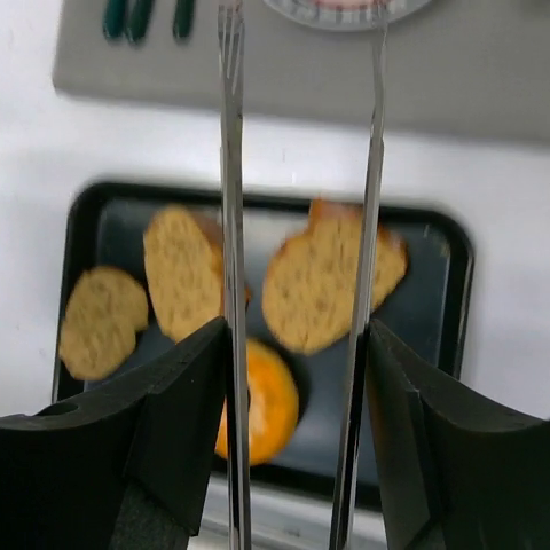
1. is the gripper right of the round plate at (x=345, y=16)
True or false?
false
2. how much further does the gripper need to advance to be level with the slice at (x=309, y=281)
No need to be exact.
approximately 132 mm
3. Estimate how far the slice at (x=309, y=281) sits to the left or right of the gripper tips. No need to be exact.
right by 2 mm
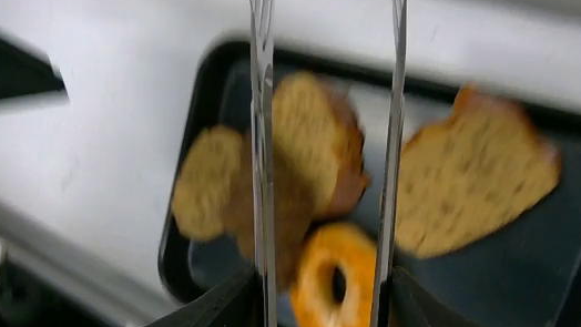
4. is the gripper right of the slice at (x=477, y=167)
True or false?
false
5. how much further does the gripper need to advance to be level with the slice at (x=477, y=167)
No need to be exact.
approximately 125 mm
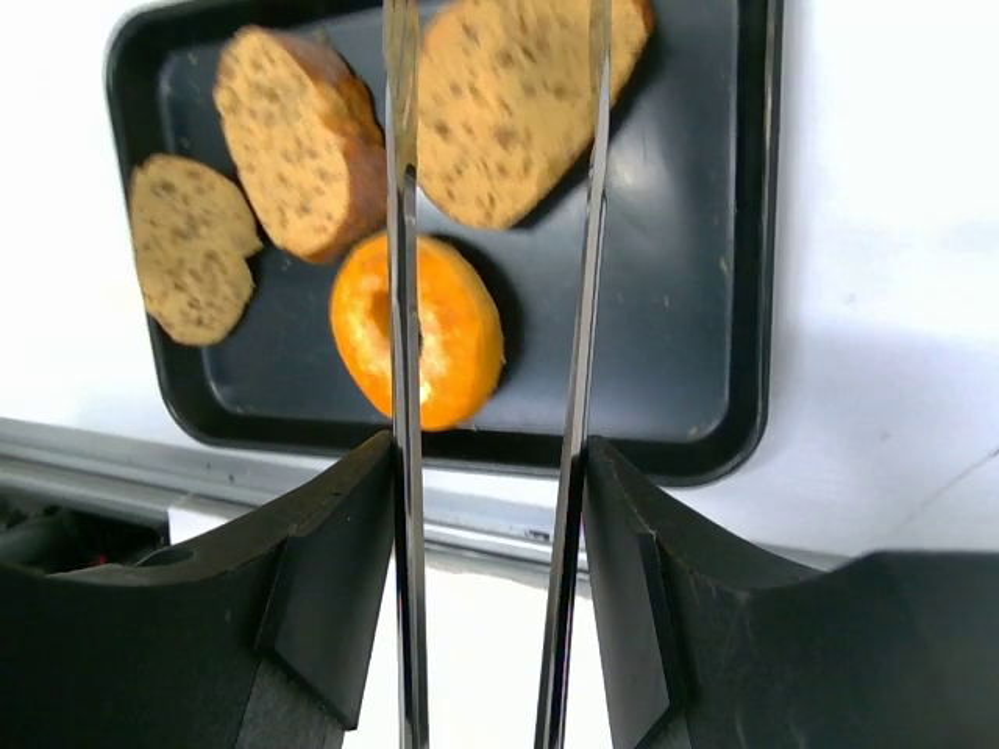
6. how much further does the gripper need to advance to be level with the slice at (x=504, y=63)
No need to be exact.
approximately 175 mm
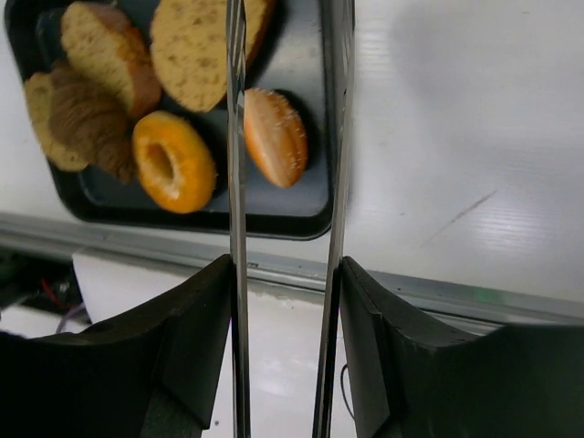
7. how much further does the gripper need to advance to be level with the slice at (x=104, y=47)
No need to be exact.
approximately 245 mm
